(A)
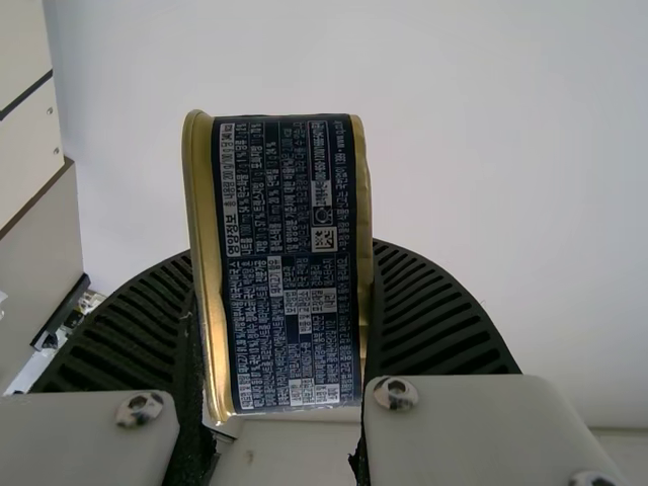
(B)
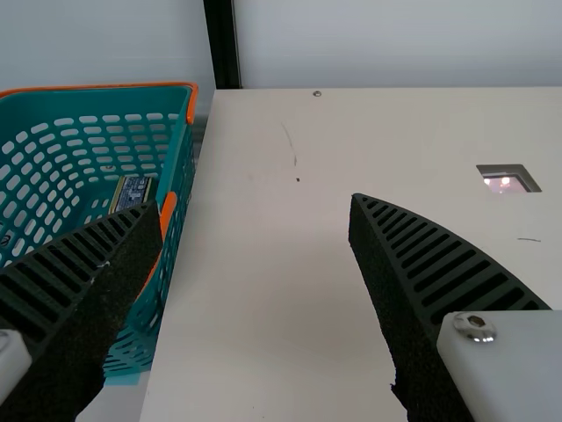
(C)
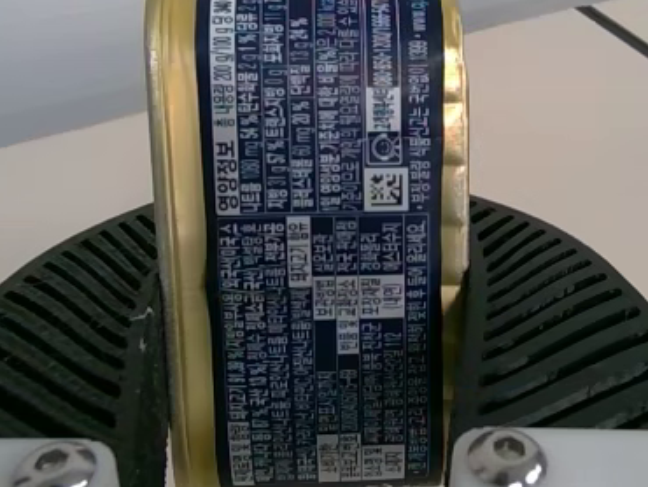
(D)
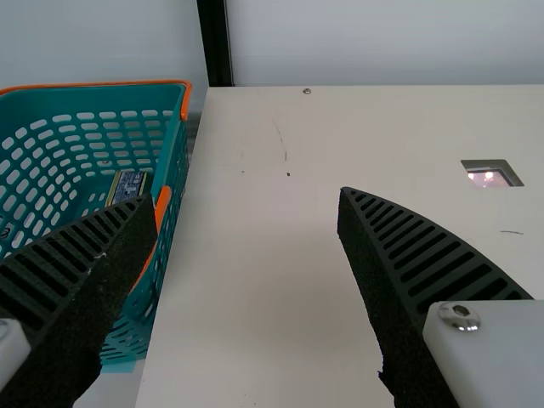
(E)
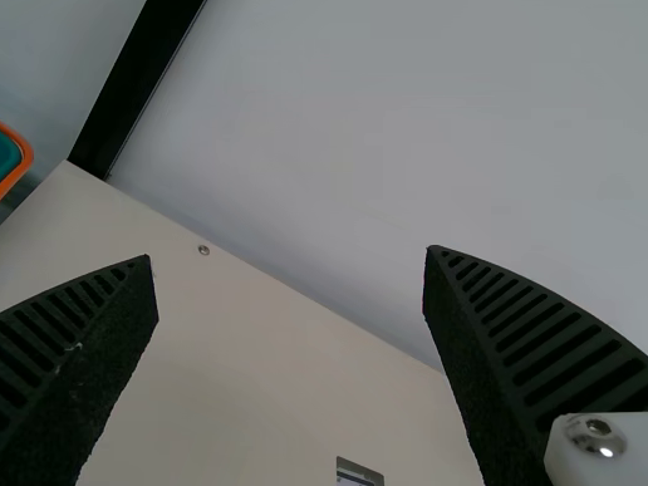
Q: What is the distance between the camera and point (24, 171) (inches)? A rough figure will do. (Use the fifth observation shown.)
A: 15 in
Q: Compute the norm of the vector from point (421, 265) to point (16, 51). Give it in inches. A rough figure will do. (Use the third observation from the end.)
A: 12 in
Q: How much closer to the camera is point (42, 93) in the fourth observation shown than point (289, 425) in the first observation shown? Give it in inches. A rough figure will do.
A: 43 in
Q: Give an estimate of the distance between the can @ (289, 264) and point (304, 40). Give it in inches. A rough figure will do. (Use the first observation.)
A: 20 in
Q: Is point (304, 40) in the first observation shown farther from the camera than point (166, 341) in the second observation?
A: yes
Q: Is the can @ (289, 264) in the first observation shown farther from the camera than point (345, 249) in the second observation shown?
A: no
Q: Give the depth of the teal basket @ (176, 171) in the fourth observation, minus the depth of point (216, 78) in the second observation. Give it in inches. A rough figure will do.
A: -8 in
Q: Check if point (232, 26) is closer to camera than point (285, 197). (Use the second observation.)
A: no
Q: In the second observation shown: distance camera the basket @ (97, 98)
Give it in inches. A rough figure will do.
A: 19 in
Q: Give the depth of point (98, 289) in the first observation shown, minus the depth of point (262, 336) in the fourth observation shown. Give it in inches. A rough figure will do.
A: 53 in
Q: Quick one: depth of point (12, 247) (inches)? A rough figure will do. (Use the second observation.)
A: 15 in
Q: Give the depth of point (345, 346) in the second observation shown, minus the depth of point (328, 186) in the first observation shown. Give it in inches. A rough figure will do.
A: 7 in
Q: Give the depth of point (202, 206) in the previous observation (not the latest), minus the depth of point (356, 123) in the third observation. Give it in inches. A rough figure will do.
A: 11 in
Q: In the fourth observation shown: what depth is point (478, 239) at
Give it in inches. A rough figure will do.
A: 14 in
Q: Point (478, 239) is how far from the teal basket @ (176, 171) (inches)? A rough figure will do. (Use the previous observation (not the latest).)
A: 13 in
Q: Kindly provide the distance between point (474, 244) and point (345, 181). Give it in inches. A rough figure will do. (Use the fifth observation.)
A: 7 in
